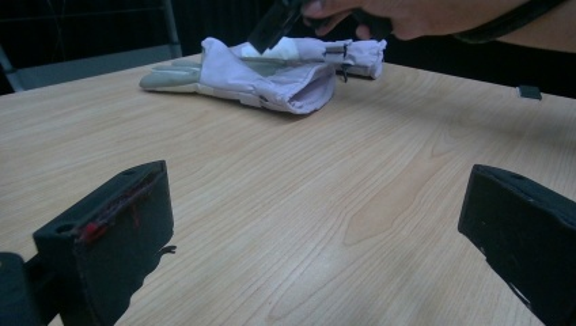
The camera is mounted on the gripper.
Ranking the gloves located at (272, 82) and the point at (429, 253) by depth, the farther comes out as the gloves located at (272, 82).
The camera sees the point at (459, 151) at a depth of 25.1 centimeters.
Taking depth into account, the gloves located at (272, 82) and the point at (459, 151) are 19.5 centimeters apart.
Ranking the point at (99, 146) and the point at (174, 203) by depth, the farther comes out as the point at (99, 146).
The point at (99, 146) and the point at (196, 90) are 13.7 centimeters apart.
Measured from the camera, the point at (241, 182) is 22.0 centimeters away.
